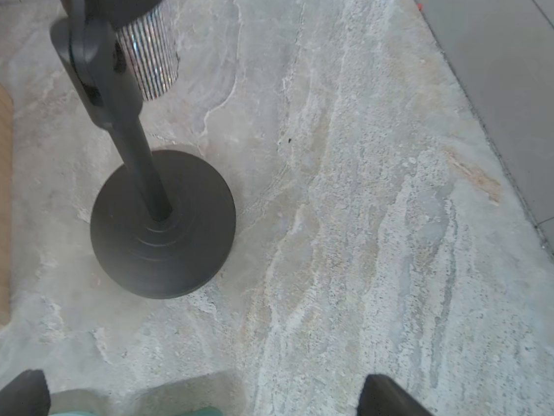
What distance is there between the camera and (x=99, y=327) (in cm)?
21.9

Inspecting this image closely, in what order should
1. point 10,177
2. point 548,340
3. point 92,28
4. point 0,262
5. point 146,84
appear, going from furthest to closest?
point 548,340, point 10,177, point 0,262, point 146,84, point 92,28

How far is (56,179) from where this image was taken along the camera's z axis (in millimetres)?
250

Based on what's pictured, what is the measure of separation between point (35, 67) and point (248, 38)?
22.0 cm

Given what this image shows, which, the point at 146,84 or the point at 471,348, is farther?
the point at 471,348

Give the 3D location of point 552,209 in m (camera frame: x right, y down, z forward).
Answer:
(0.227, 0.000, 0.344)

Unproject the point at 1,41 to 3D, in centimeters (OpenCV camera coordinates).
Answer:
(-29.0, -16.6, 29.1)

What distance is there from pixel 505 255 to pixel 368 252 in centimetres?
10.1

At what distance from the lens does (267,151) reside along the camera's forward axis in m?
0.294

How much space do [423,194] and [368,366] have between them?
136mm

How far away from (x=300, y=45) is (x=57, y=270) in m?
0.298

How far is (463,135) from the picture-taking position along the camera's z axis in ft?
1.085

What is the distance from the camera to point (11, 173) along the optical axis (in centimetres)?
24.1

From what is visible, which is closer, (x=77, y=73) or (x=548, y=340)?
(x=77, y=73)

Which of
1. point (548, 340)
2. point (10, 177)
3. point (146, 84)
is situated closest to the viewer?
point (146, 84)

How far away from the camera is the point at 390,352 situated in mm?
253

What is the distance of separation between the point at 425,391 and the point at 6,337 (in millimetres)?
291

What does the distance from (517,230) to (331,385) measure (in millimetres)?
185

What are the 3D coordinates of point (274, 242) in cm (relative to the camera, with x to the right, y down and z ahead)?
(-0.5, 2.5, 26.6)

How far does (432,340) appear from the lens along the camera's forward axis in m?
0.261

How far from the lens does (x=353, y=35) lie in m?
0.359

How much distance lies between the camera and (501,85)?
36.6 centimetres

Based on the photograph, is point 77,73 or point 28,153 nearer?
point 77,73
